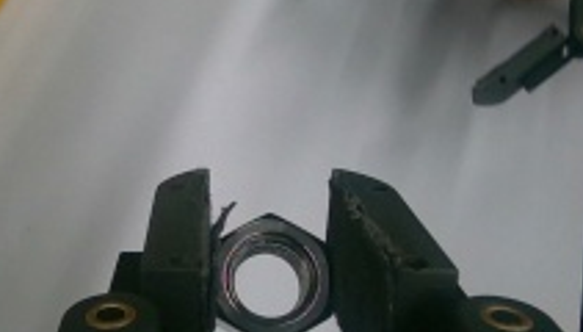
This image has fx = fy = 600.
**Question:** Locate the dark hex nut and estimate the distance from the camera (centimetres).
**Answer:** <269, 278>, 27 centimeters

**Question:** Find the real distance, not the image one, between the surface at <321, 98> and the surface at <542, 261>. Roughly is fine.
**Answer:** 14 centimeters

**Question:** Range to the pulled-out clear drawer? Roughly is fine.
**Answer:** This photo doesn't show any pulled-out clear drawer.

